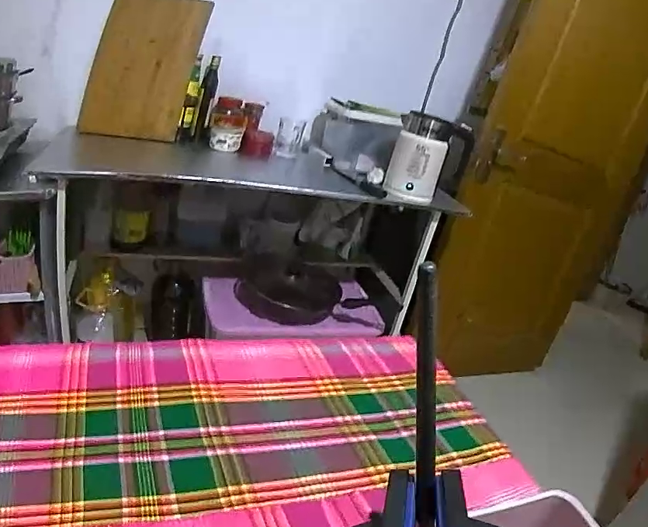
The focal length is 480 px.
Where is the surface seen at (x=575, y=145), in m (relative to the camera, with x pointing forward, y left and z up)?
(1.478, -0.846, 0.451)

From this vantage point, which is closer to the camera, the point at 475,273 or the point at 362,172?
the point at 362,172

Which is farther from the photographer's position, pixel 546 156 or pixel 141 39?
pixel 546 156

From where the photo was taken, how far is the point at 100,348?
1.624 feet

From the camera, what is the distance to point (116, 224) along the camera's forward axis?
53.11 inches

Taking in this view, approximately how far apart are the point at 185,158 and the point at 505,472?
107.2 centimetres

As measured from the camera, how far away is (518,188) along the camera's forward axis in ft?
4.858

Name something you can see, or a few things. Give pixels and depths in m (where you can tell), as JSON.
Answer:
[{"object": "plaid tablecloth", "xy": [46, 478], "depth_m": 0.322}, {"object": "thin black chopstick", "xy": [427, 377]}]

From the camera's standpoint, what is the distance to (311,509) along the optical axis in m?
0.356

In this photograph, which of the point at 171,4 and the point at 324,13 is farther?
the point at 324,13

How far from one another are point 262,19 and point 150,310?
100.0 centimetres

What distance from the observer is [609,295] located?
10.224 feet

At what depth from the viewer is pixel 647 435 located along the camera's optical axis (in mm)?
1695

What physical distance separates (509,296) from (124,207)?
139.0cm

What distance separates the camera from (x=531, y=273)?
5.601ft

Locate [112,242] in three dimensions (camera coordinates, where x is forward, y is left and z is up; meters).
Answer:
(1.369, 0.654, 0.088)

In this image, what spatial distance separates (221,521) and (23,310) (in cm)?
107.9

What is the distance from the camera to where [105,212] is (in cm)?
131.4
